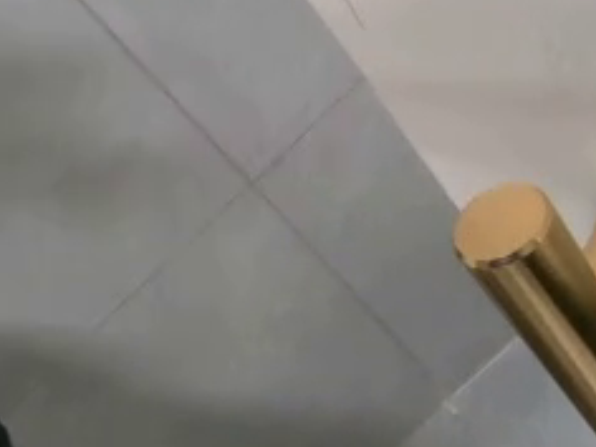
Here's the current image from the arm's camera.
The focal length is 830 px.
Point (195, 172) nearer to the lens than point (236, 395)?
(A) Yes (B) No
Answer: (A) Yes
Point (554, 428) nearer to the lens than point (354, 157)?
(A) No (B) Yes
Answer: (A) No
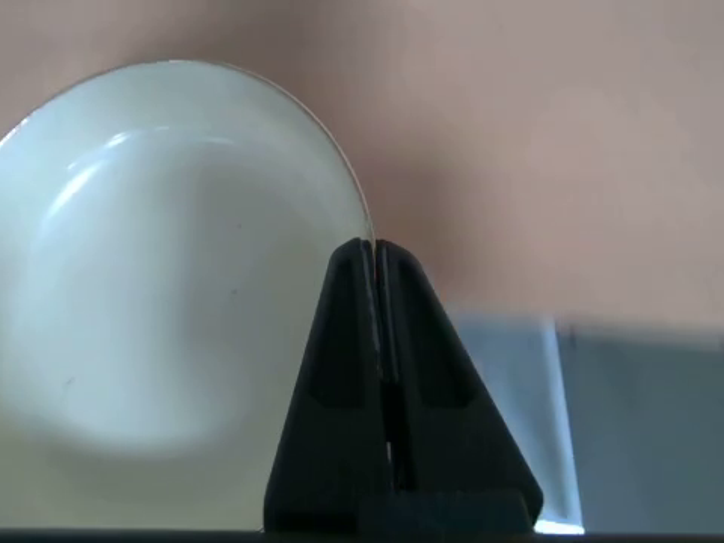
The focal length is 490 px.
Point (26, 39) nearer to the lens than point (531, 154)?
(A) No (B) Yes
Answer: (A) No
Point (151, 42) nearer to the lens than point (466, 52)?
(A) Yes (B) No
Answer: (B) No
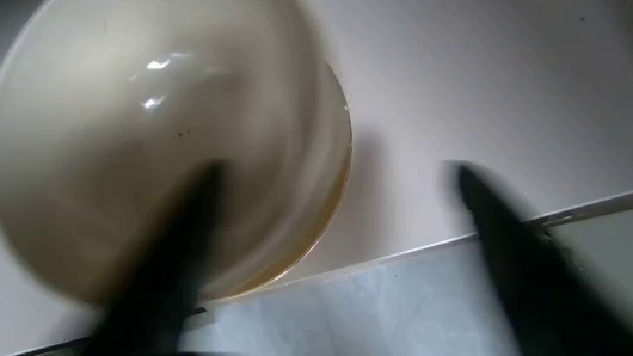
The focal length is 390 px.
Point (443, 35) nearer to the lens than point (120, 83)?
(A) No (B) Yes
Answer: (A) No
